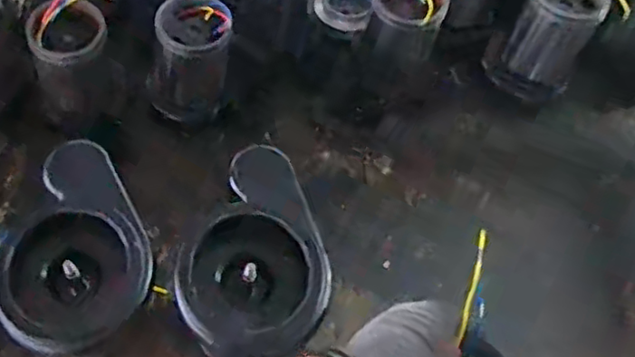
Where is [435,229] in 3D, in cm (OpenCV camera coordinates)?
(13.7, 5.9, 81.1)

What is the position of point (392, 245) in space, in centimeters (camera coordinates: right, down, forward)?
(8.6, 7.8, 80.6)

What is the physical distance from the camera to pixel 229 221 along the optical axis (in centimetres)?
57.8

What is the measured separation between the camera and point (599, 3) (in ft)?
2.644

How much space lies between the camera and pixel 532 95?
35.59 inches

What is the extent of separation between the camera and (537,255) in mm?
842

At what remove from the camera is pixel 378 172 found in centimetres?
83.0

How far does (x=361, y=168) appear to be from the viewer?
0.825 m

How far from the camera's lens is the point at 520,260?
83.2cm

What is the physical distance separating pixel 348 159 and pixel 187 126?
21.2cm

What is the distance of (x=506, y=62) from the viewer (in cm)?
87.4

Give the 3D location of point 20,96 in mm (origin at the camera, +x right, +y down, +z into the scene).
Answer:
(-355, -97, 700)

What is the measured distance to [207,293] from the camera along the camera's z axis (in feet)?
1.844
